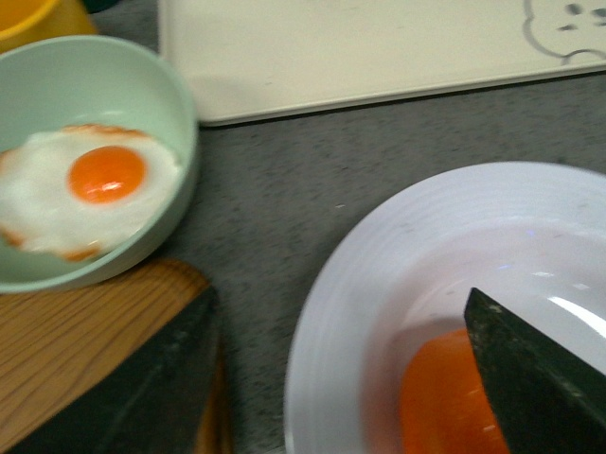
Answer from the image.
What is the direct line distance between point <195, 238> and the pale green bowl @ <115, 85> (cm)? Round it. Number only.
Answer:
10
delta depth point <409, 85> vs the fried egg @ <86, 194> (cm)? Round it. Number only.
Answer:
6
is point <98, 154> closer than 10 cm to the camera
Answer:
No
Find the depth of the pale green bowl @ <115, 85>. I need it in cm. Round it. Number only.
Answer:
21
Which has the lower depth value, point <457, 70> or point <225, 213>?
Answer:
point <225, 213>
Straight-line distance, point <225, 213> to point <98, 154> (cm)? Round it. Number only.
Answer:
7
